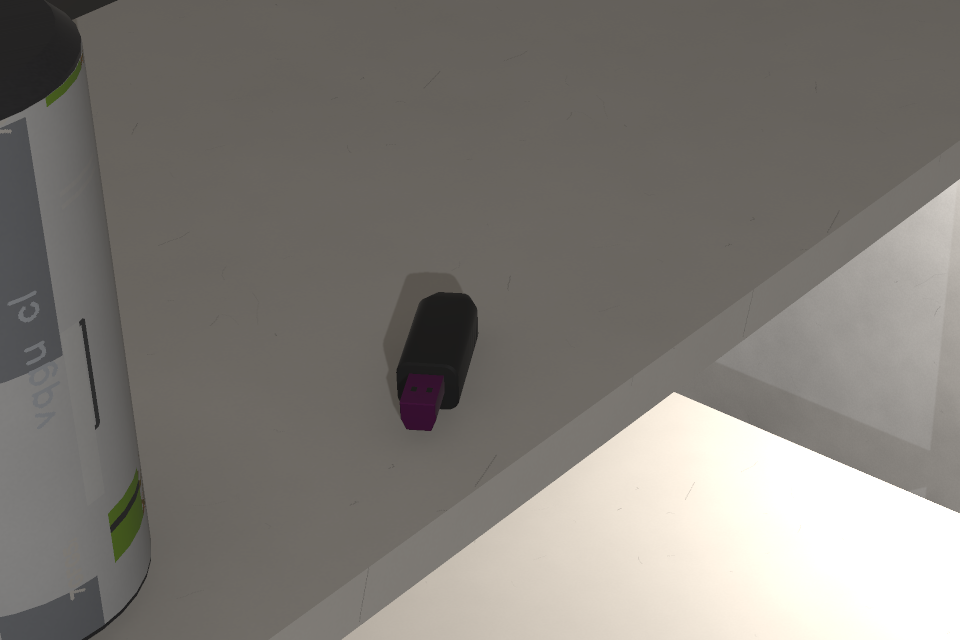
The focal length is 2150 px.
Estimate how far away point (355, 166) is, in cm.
59.1
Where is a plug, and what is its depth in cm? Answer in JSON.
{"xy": [436, 358], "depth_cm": 48.6}
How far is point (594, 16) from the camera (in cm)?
67.1
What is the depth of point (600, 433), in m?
0.497
